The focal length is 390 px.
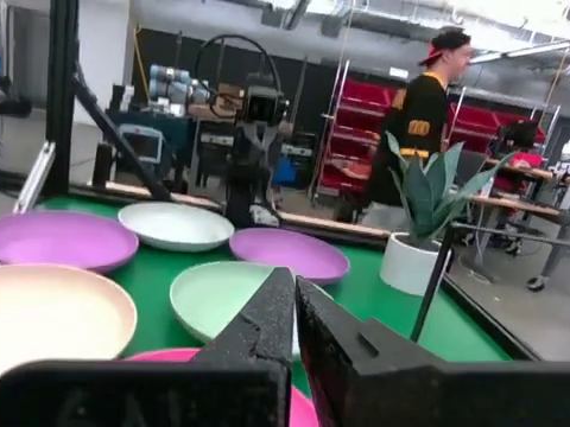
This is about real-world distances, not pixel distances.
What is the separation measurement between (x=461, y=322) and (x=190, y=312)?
0.389 meters

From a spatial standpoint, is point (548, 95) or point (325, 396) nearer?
point (325, 396)

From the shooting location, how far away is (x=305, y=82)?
386.8 centimetres

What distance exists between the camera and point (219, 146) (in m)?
0.593

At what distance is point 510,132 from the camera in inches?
145.31

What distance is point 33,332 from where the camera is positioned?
328 mm

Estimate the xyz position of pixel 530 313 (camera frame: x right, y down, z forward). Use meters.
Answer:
(1.682, 0.694, 2.794)

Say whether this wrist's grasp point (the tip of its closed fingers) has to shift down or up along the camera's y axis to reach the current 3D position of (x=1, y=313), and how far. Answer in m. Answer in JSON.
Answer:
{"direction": "down", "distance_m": 0.077}

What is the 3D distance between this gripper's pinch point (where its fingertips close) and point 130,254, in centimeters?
43.0

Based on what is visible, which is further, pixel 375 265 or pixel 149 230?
pixel 375 265

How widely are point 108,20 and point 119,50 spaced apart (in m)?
0.281

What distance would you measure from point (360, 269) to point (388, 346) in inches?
24.78

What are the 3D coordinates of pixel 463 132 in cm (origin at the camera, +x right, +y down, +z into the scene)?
(178.9, -82.1, 403.8)

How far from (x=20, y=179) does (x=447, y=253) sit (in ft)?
2.593

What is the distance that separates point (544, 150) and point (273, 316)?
196.09 inches

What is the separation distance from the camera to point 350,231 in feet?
2.779

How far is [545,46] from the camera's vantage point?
13.986 feet

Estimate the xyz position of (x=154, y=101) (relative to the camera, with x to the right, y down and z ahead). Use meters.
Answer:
(-0.983, -0.846, 2.805)

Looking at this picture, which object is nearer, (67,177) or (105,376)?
(105,376)

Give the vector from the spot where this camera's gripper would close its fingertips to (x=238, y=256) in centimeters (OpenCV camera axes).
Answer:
(-7.2, 4.7, 46.6)

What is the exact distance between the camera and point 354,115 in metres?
3.823

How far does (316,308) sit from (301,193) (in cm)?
425.7

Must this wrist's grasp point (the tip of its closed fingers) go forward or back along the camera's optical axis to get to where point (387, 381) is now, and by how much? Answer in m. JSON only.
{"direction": "back", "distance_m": 0.061}

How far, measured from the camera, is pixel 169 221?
68.0cm

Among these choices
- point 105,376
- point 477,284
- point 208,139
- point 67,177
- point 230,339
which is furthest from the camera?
point 477,284

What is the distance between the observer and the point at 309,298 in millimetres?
87

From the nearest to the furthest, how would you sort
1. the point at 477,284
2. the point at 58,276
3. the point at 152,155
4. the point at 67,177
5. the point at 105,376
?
the point at 105,376, the point at 58,276, the point at 67,177, the point at 152,155, the point at 477,284
